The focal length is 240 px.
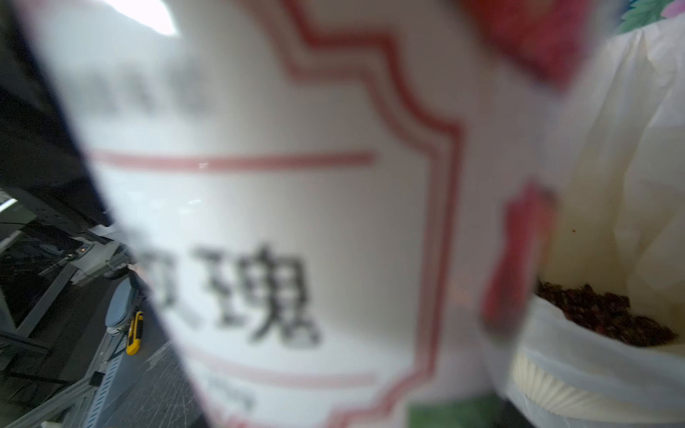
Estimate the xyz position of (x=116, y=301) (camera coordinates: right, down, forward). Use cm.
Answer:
(-75.1, 27.3, 75.6)

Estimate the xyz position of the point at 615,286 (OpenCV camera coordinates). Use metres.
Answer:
(0.335, 0.094, 0.305)

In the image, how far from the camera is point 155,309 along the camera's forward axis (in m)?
0.731

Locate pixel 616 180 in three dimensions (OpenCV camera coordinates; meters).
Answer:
(0.272, -0.027, 0.247)

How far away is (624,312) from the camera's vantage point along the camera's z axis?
304 mm

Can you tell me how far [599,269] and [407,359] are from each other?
38.9cm

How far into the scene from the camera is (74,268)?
105.9 centimetres

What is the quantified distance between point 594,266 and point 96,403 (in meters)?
1.025

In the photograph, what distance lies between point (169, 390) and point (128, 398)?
5.16 inches

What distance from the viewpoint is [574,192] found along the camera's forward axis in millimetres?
275

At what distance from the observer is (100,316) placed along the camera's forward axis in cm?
84.5

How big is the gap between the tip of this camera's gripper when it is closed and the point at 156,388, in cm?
69.4

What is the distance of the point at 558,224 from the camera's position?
0.299 metres

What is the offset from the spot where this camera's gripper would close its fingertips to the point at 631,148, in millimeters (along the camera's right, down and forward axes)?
(268, -105, 135)

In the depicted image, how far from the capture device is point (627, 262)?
0.921ft

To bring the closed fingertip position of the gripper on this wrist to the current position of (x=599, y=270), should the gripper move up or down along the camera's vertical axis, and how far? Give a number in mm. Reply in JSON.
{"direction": "down", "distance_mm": 23}

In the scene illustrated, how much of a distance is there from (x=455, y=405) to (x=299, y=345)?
40mm

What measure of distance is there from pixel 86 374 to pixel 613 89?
3.928 feet

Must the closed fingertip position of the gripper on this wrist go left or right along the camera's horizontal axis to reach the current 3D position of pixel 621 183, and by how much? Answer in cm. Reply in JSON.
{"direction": "right", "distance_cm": 27.5}

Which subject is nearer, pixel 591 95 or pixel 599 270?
pixel 591 95

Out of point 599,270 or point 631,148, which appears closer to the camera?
point 631,148

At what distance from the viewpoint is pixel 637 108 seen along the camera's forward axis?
0.220m

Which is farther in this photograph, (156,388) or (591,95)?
(156,388)

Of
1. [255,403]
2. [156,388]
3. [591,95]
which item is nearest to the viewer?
[255,403]

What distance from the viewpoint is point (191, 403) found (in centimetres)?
46.4

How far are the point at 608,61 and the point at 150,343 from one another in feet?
3.258

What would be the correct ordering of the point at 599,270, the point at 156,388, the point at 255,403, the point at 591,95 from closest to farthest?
the point at 255,403, the point at 591,95, the point at 599,270, the point at 156,388
